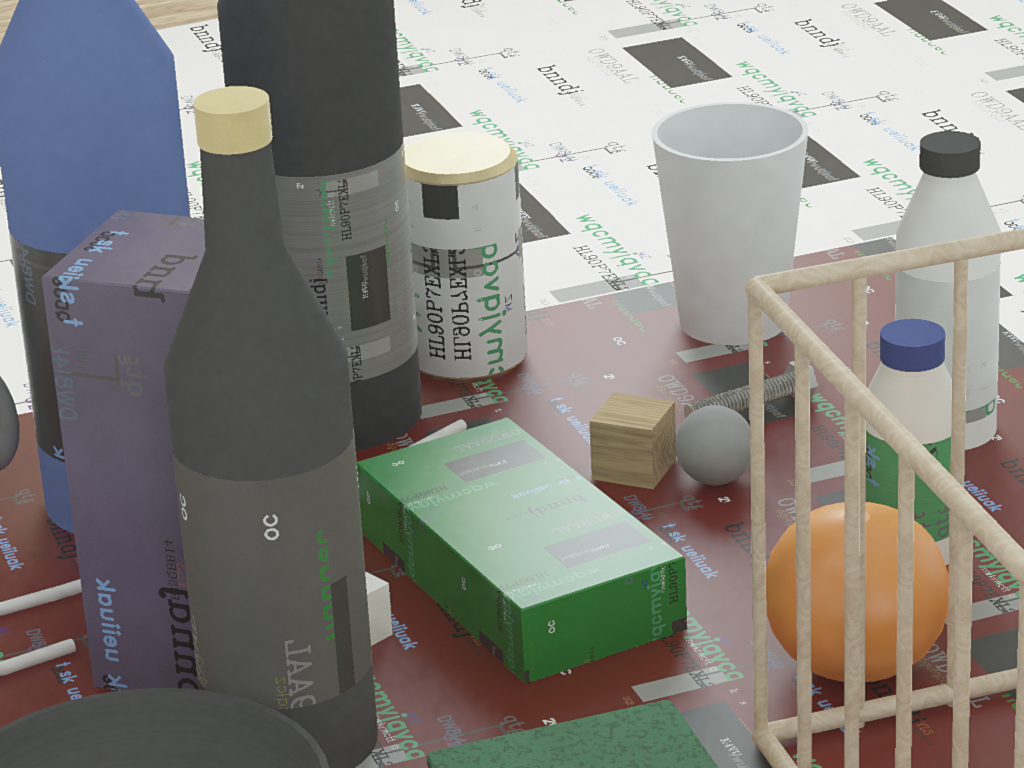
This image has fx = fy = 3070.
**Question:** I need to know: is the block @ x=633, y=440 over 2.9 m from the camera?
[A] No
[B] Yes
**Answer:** A

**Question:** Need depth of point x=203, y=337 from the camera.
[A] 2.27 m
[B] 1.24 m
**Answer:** B

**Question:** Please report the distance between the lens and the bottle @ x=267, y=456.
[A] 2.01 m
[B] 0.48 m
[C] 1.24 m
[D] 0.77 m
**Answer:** C

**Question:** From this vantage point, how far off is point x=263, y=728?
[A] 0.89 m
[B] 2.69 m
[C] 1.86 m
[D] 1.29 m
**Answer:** D

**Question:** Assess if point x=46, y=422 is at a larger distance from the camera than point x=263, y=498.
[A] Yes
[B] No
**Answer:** A

